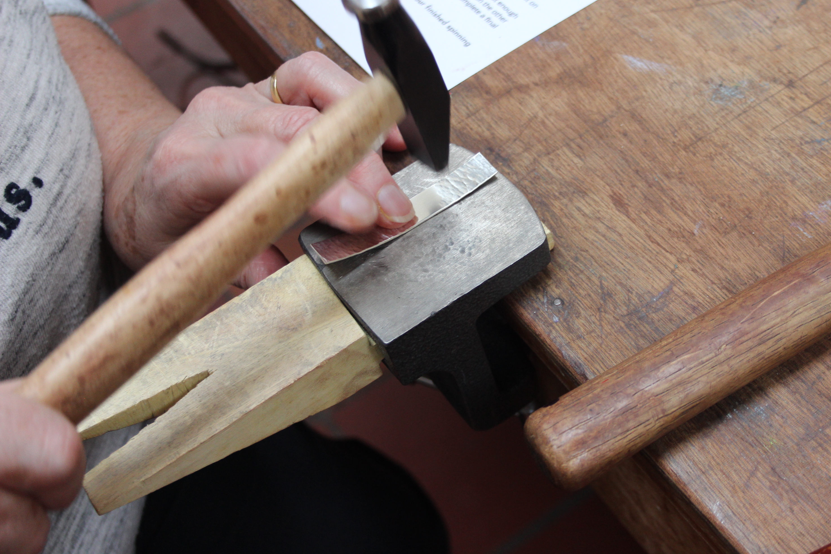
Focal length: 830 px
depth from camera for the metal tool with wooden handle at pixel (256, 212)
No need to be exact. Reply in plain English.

Roughly 0.32 metres.

